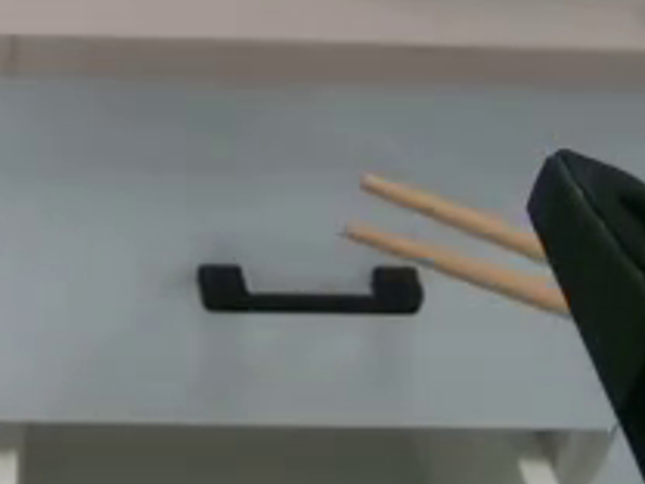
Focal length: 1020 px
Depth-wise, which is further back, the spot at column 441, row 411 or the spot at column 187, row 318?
spot at column 441, row 411

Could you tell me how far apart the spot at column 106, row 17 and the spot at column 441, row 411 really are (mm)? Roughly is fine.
287

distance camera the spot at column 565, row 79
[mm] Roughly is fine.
429

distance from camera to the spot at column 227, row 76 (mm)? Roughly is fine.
389

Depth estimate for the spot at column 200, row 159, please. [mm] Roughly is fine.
427

